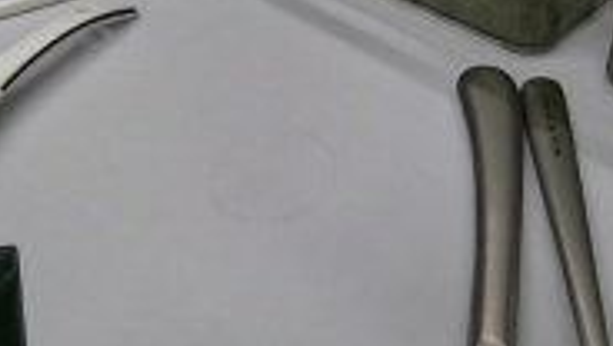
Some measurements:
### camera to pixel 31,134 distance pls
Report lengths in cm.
25.0

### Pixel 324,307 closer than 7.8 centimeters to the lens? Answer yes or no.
no

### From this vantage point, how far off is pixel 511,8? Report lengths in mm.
238

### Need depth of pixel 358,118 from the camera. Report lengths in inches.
9.2

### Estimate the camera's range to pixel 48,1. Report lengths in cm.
31.2

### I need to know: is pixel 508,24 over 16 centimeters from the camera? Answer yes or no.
yes

